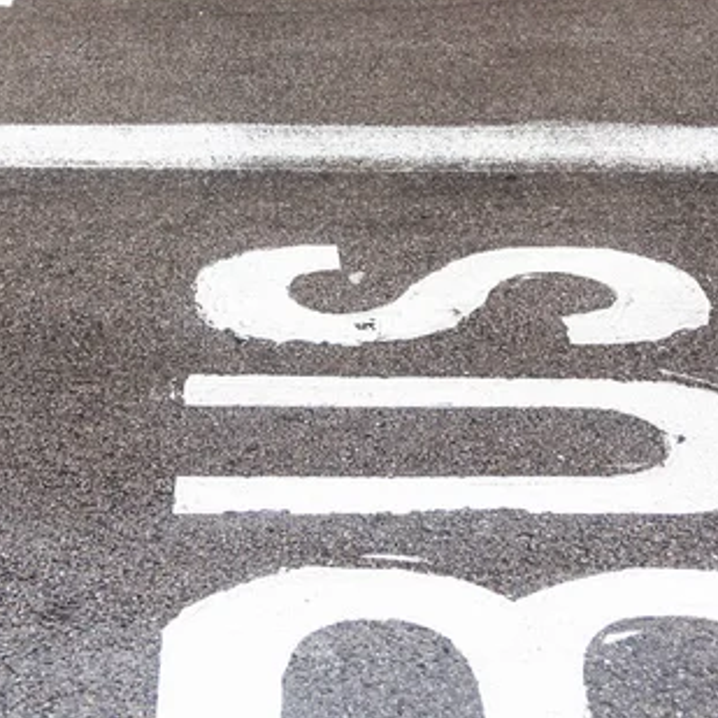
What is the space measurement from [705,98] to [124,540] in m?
3.48

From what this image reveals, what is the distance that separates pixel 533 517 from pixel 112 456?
1.02 metres

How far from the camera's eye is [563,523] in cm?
364

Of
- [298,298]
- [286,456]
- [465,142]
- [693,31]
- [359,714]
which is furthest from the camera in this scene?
[693,31]

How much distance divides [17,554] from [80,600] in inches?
8.8

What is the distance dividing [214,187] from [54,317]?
1022 mm

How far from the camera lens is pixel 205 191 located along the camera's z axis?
5.26m

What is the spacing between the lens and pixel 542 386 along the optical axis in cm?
417

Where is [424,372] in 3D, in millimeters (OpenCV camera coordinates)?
(173, 36, 4226)

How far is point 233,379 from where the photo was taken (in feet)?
13.7

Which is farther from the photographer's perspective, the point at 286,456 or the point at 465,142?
the point at 465,142

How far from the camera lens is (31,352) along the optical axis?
14.1ft

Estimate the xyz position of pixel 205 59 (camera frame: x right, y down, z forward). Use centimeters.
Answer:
(-63, -123, 642)

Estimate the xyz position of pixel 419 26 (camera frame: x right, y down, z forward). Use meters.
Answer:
(0.27, -1.46, 6.86)

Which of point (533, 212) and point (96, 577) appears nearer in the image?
point (96, 577)

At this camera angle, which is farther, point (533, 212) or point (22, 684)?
point (533, 212)

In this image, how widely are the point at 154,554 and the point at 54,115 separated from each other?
2.78 m

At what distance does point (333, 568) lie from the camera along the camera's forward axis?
3.49 metres

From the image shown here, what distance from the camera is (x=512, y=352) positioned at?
4.32 m

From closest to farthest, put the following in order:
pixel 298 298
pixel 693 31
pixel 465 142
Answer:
pixel 298 298 → pixel 465 142 → pixel 693 31

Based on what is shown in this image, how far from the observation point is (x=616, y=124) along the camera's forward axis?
5862mm

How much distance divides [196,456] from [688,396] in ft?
4.27

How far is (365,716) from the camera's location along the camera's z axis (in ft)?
10.1
